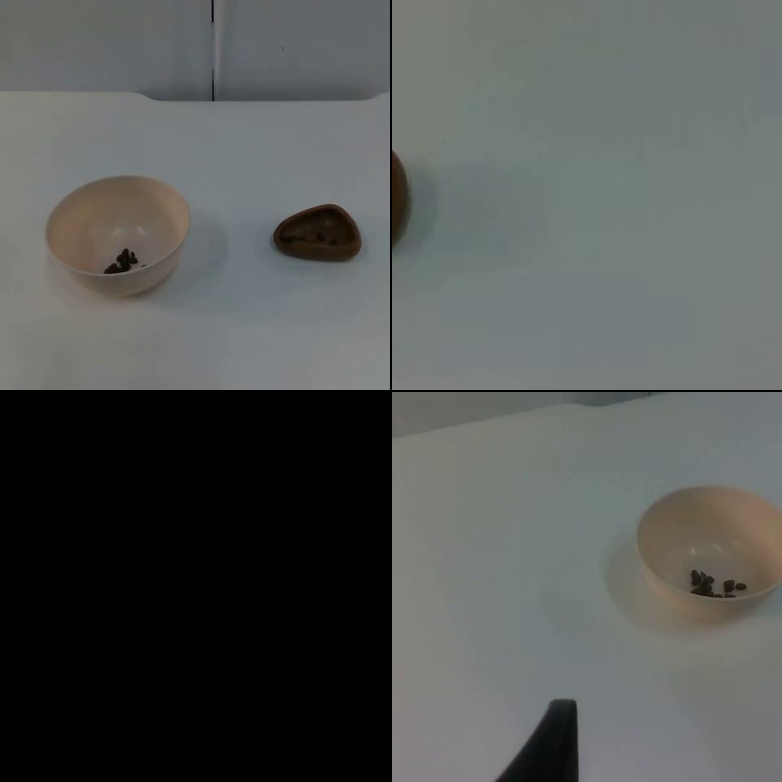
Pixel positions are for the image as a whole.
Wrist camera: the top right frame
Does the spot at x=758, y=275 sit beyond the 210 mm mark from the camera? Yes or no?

yes

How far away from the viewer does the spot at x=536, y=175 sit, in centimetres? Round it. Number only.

53

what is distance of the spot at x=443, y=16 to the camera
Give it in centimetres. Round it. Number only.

64

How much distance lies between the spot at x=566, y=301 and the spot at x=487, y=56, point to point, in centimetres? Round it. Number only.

22

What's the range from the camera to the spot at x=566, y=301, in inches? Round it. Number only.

18

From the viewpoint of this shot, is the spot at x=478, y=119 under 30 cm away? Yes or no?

no

